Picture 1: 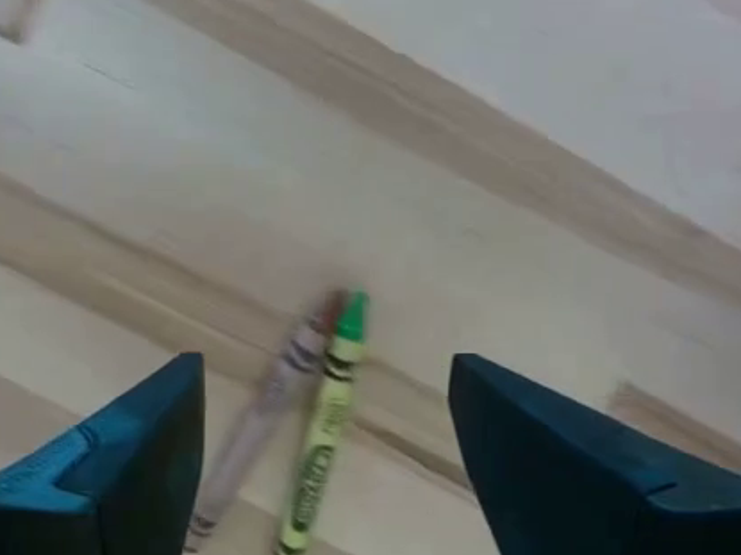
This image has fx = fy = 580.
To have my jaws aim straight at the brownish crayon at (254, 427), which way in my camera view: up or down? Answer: down
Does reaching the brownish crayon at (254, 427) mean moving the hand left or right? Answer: left
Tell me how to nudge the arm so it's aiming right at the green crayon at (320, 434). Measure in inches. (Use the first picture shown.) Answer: 0.0 inches to the left, 1.7 inches down
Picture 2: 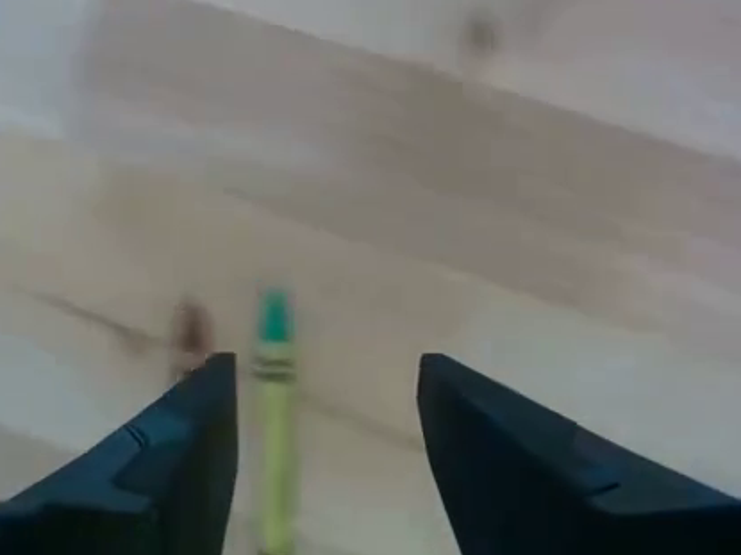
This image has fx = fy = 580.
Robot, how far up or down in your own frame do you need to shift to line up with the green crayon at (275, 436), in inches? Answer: 1.8 inches down
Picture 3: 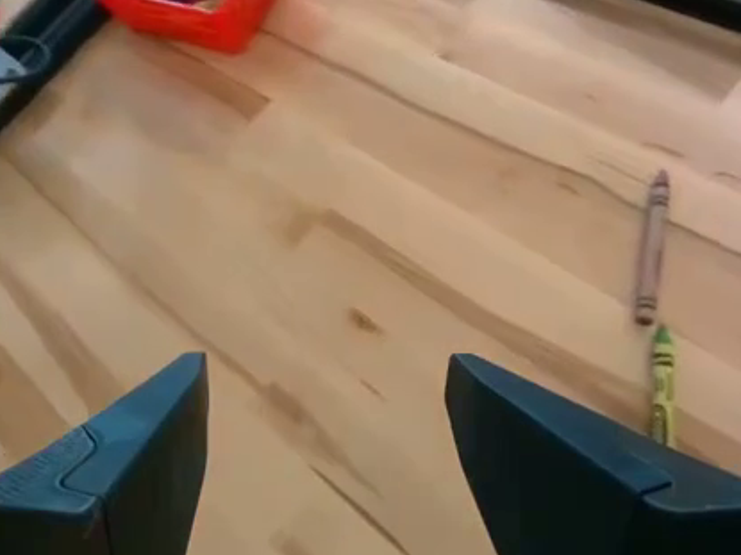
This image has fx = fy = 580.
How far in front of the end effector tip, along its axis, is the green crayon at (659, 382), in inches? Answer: around 6.2 inches
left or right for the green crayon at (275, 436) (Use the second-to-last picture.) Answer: left
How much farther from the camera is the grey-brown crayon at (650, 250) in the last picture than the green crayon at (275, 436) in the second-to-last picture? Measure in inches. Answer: 5.5 inches
